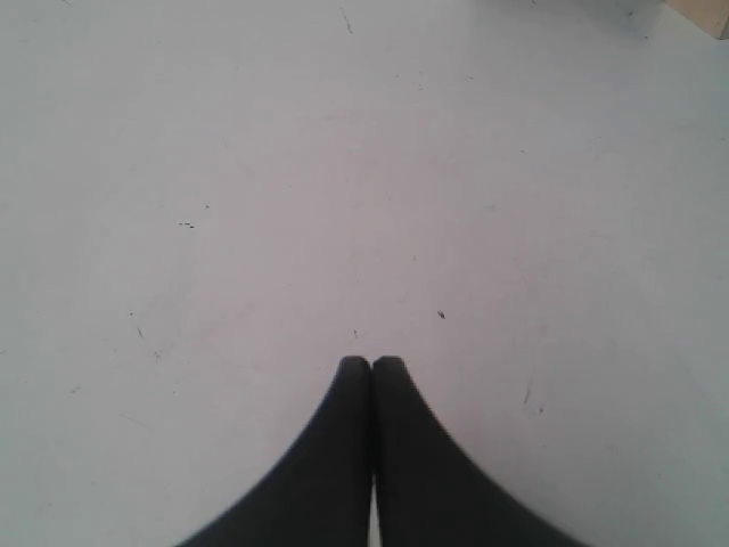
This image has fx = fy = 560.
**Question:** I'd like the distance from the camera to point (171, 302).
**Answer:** Approximately 11.0 inches.

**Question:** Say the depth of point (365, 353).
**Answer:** Approximately 10.0 inches.

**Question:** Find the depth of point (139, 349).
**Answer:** Approximately 10.3 inches.

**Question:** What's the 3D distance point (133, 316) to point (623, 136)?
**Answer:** Approximately 11.7 inches.

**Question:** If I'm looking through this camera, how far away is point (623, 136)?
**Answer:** Approximately 13.6 inches.

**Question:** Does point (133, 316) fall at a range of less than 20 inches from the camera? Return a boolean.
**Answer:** True

